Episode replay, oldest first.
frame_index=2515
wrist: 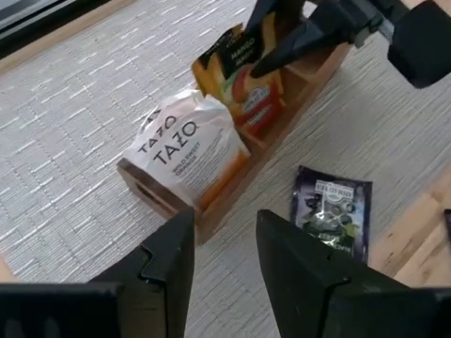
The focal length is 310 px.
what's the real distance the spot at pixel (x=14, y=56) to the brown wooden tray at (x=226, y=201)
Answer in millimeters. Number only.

280

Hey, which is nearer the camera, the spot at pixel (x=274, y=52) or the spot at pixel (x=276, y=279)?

spot at pixel (x=276, y=279)

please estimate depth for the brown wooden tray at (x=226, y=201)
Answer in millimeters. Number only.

229

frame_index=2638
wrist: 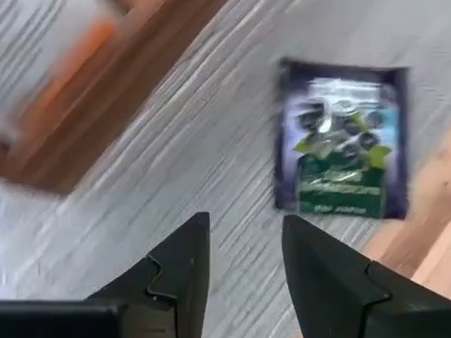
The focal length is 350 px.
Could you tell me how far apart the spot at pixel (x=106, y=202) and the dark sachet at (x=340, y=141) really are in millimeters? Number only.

114

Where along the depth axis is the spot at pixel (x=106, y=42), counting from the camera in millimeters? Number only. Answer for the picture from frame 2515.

323

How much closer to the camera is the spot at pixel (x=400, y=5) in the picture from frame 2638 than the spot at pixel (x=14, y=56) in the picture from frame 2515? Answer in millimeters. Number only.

120

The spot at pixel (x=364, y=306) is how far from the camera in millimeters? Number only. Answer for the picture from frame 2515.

52

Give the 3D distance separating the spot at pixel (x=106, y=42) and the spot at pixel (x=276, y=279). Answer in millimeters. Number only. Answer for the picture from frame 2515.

324

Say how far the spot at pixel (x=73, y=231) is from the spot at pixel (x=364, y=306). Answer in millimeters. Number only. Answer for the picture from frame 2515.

242

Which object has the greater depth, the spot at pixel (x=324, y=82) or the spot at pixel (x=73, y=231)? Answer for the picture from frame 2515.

spot at pixel (x=324, y=82)

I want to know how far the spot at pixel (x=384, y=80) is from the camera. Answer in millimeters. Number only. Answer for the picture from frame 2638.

177

